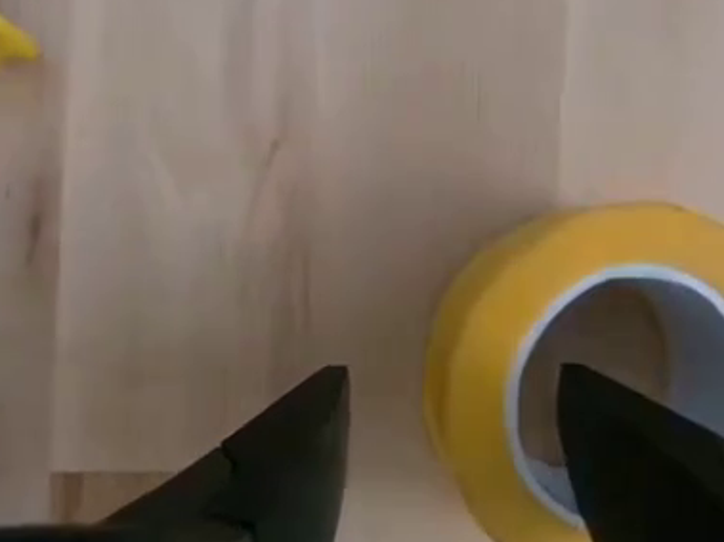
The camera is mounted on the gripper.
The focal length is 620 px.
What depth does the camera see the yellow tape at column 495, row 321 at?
About 92mm.
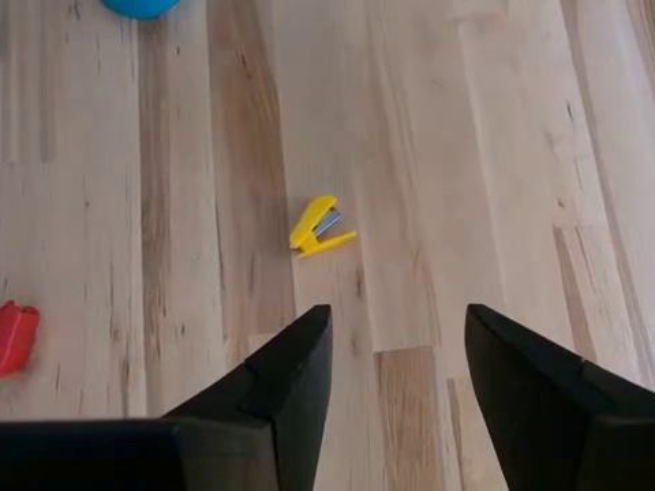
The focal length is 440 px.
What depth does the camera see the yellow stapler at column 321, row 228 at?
About 272mm.
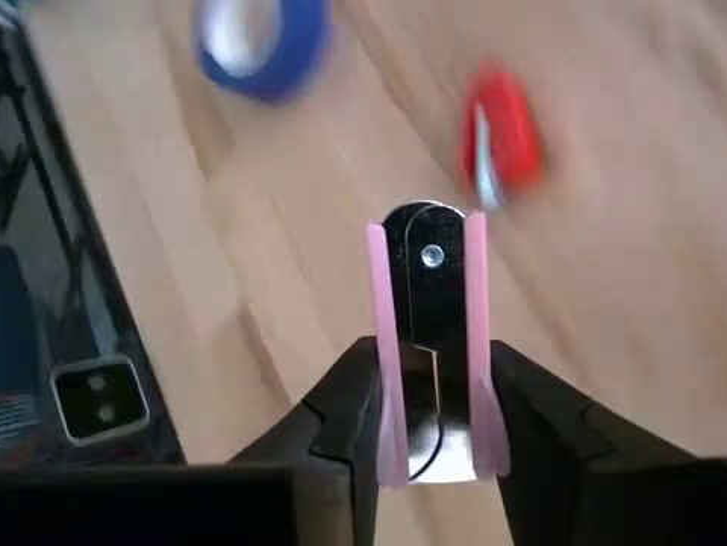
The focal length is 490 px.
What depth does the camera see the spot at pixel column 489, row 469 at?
About 92mm.
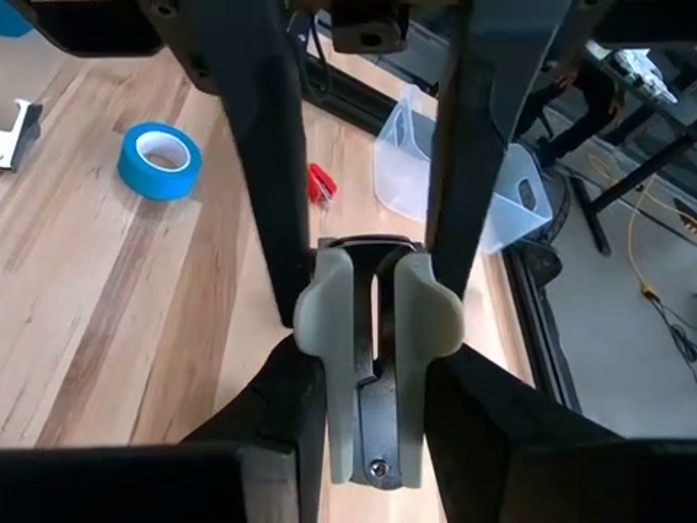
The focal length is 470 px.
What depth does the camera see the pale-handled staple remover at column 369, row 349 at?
About 97mm.
